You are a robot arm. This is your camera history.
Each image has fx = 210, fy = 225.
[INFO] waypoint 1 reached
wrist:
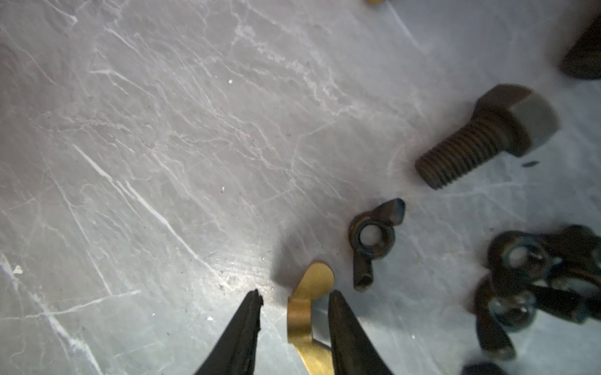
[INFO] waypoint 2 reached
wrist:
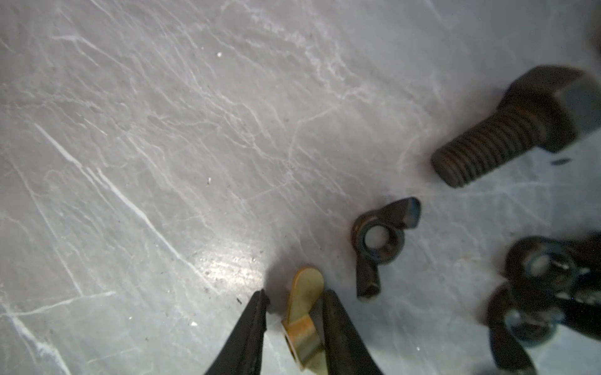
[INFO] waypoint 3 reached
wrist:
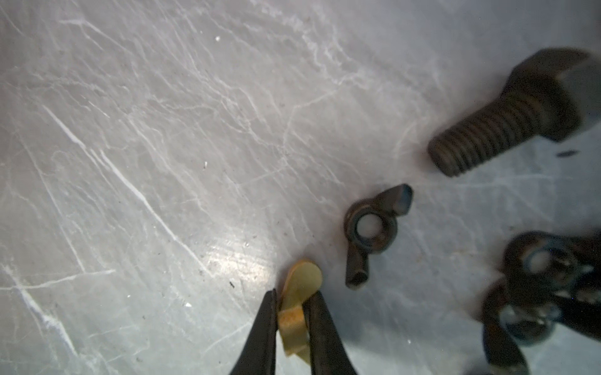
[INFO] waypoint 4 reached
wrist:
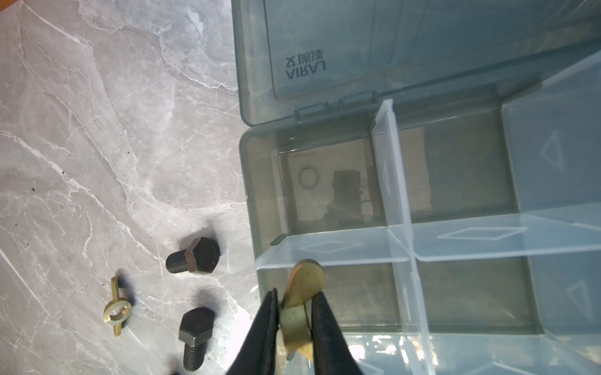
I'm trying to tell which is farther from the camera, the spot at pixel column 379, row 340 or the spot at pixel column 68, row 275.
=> spot at pixel column 68, row 275
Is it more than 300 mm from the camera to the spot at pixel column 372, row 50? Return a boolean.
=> False
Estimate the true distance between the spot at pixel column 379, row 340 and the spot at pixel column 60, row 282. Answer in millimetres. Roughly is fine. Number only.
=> 312
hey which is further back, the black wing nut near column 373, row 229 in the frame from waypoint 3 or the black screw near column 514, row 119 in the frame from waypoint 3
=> black wing nut
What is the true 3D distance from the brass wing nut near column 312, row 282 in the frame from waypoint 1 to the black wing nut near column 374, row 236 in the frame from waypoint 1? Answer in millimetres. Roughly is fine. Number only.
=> 37
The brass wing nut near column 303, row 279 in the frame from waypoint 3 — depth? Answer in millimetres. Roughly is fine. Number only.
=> 90
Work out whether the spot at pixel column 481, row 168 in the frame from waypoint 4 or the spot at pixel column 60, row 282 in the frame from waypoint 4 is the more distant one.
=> spot at pixel column 60, row 282 in the frame from waypoint 4
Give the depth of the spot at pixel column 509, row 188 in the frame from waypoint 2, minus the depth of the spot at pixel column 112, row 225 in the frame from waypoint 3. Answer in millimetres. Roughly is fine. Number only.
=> -29
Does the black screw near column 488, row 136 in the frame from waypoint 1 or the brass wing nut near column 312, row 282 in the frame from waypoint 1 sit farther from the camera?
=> brass wing nut
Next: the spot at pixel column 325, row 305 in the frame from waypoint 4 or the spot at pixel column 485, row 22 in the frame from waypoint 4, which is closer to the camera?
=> spot at pixel column 325, row 305 in the frame from waypoint 4
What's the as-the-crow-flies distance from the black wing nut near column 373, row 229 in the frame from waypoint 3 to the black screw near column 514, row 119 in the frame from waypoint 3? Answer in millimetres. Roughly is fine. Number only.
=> 55
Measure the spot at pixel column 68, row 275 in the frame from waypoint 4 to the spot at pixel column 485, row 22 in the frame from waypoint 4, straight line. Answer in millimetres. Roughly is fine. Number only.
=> 402
